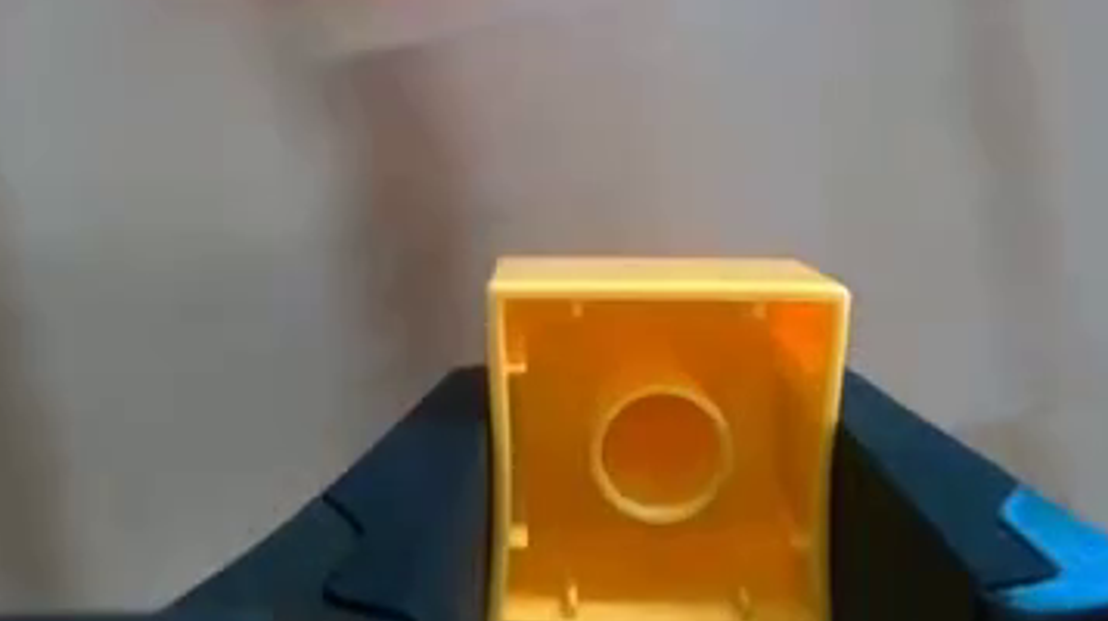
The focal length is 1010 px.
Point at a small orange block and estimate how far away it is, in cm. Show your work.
Pixel: (662, 358)
Endpoints: (496, 441), (831, 447)
Apparent size = √((831 - 496)² + (447 - 441)²) = 335 px
Actual size ≈ 2.9 cm
Distance from the camera = focal length · actual size / apparent size = 1010 · 2.9 / 335 = 8.7 cm
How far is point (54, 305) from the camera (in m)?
0.126
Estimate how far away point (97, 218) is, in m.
0.126
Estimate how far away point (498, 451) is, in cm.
9.2
